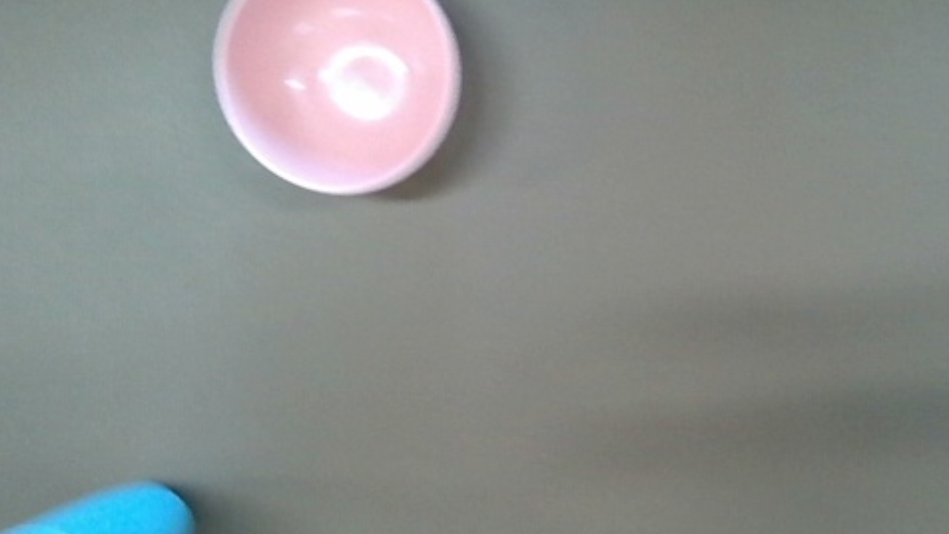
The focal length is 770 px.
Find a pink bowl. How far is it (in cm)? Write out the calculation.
Pixel: (335, 48)
Opposite edges: (214, 70), (459, 70)
Size in pixels = 459 − 214 = 245 px
Physical size ≈ 13.6 cm
Distance = focal length × physical size / size in pixels = 770 × 13.6 / 245 = 42.7 cm
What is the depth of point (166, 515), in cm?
49.8
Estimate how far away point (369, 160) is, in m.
0.465
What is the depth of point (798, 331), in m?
0.508
